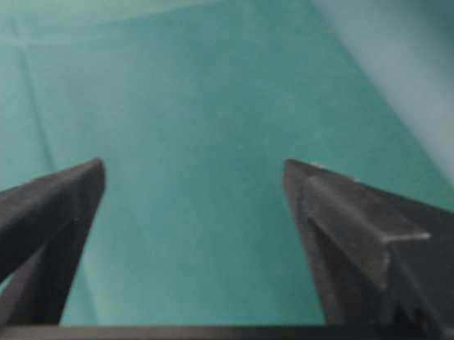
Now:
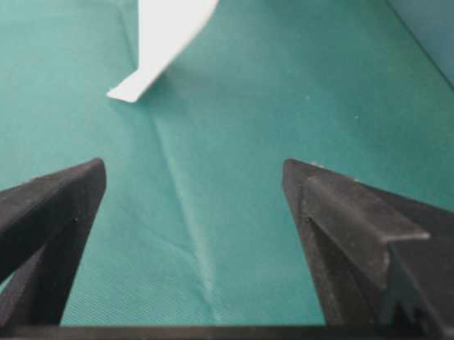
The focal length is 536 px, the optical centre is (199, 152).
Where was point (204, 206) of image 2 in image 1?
[120, 295]
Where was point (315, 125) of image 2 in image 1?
[251, 180]
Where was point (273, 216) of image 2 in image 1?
[202, 301]
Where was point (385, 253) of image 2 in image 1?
on the gripper
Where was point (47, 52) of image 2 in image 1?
out of view
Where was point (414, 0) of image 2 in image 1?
[357, 22]
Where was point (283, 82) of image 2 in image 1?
[213, 129]
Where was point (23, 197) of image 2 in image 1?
on the gripper
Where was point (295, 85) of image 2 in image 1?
[226, 132]
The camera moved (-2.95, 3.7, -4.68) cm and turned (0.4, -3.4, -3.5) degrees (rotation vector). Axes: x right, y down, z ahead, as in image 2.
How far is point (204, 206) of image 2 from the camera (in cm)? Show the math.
In image 1: (120, 295)
Lens distortion: small
Without the rotation = (120, 295) rotated by (-0.4, 3.4, 3.5) degrees = (143, 294)
Parallax in y = 294 - 206 = 88 px
Pixels from centre = 294 - 152 = 142 px
Depth = (focal length × move down - pixels from centre × move ahead) / parallax = (536 × 3.7 - 142 × (-4.68)) / 88 = (1983.2 - (-664.56)) / 88 = 2647.76 / 88 = 30.1 cm
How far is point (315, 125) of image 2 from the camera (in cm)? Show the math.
In image 1: (251, 180)
Lens distortion: small
Without the rotation = (251, 180) rotated by (-0.4, 3.4, 3.5) degrees = (281, 188)
Parallax in y = 188 - 125 = 63 px
Pixels from centre = 188 - 152 = 36 px
Depth = (focal length × move down - pixels from centre × move ahead) / parallax = (536 × 3.7 - 36 × (-4.68)) / 63 = (1983.2 - (-168.48)) / 63 = 2151.68 / 63 = 34.2 cm
